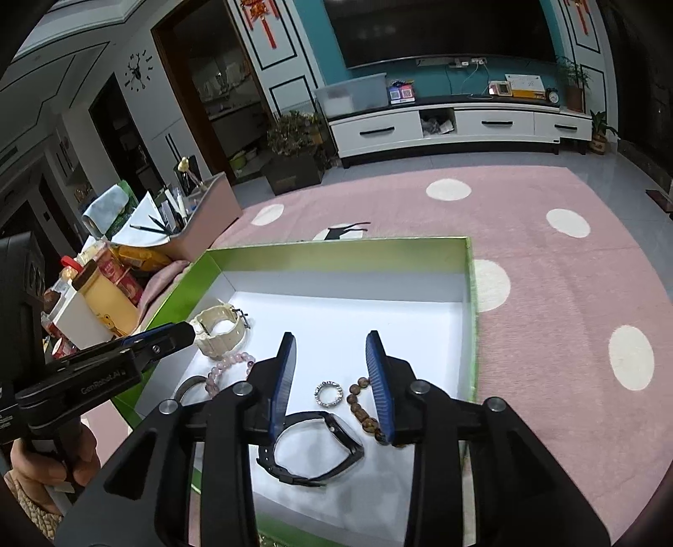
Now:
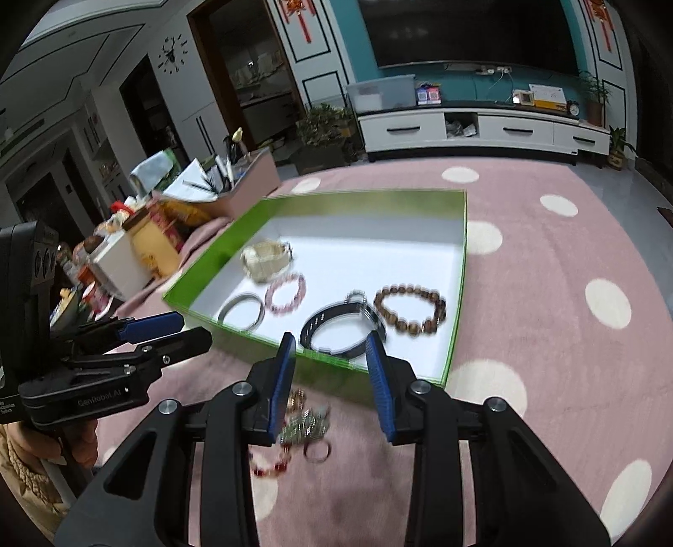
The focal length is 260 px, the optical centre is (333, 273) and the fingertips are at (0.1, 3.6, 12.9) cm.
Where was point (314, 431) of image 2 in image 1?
out of view
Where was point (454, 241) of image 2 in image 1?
[454, 300]
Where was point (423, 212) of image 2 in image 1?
[410, 265]
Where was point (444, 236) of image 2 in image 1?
[440, 294]
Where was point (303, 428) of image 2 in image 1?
out of view
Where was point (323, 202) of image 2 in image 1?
[282, 253]
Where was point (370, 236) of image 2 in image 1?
[343, 293]
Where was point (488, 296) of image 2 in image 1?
[497, 378]
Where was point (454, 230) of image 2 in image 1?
[452, 286]
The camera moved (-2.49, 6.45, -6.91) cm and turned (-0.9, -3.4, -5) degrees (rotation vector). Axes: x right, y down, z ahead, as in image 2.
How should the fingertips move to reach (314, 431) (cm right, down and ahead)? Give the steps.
In image 1: out of view, so can't triangulate
Estimated depth ≈ 16.4 cm
Right of the camera ≈ -1.4 cm
Down from the camera ≈ 11.6 cm
Offset = (right, down, depth) − fingertips = (-1.4, 11.6, 16.4) − (0.1, 3.6, 12.9) = (-1.5, 8.0, 3.5) cm
Would the fingertips close on that exact spot? no
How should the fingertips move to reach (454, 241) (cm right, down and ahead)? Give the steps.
In image 1: (454, 300)
Lens distortion: too large to triangulate
Estimated depth ≈ 27.2 cm
Right of the camera ≈ 13.9 cm
Down from the camera ≈ -3.6 cm
Offset = (right, down, depth) − fingertips = (13.9, -3.6, 27.2) − (0.1, 3.6, 12.9) = (13.8, -7.2, 14.3) cm
Would the fingertips close on that exact spot? no
